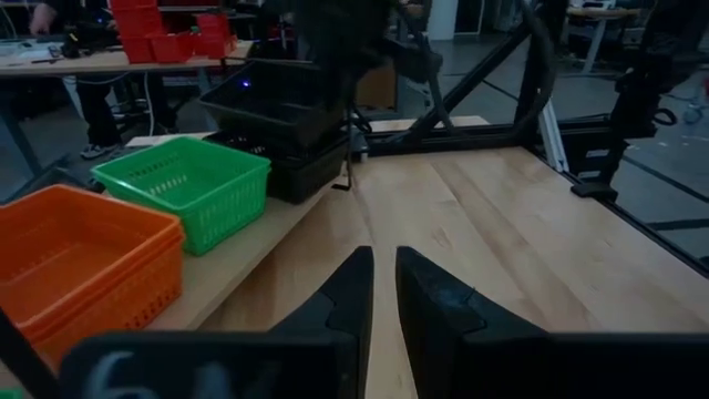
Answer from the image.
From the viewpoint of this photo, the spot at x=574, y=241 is 43.4 cm away.
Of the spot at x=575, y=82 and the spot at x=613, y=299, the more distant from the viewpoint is the spot at x=575, y=82.
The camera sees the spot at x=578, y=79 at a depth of 416.8 cm.
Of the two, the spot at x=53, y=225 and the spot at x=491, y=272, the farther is the spot at x=491, y=272.
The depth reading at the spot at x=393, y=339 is 31.5 cm.
